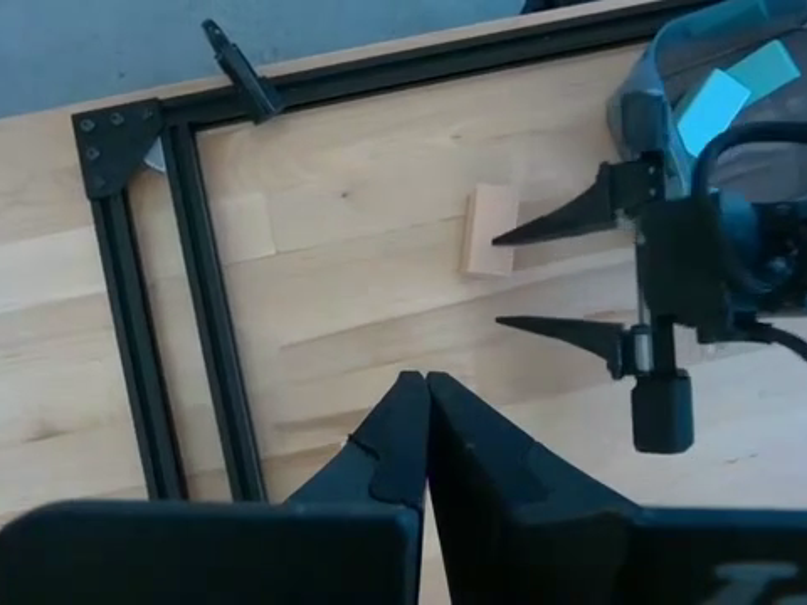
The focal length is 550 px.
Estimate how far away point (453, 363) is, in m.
0.394
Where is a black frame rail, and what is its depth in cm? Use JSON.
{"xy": [120, 128], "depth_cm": 37.2}
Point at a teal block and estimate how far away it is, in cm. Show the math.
Position in the image: (765, 69)
Edges: (753, 54), (776, 89)
Size in the image = √((776 - 753)² + (89 - 54)²) = 42 px
True size ≈ 3.0 cm
Depth = focal length × true size / size in the image = 550 × 3.0 / 42 = 39.3 cm
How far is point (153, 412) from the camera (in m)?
0.371
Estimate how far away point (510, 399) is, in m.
0.393
